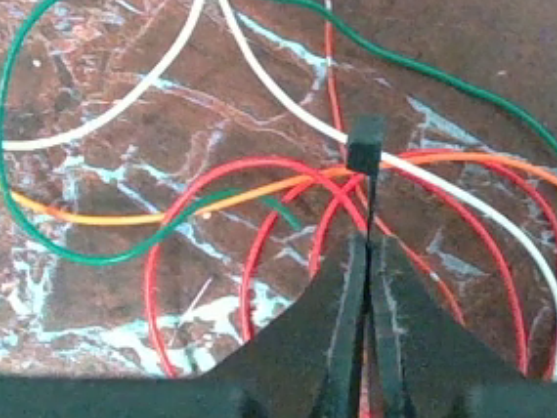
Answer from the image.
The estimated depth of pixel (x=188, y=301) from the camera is 198 millimeters.
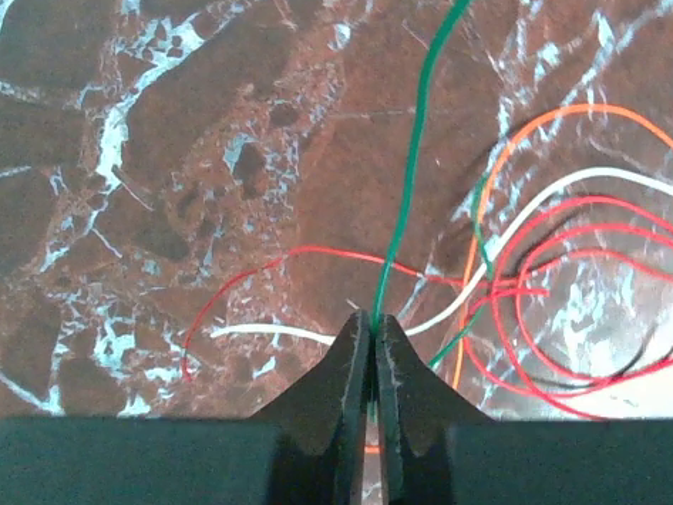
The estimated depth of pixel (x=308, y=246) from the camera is 255 millimeters.
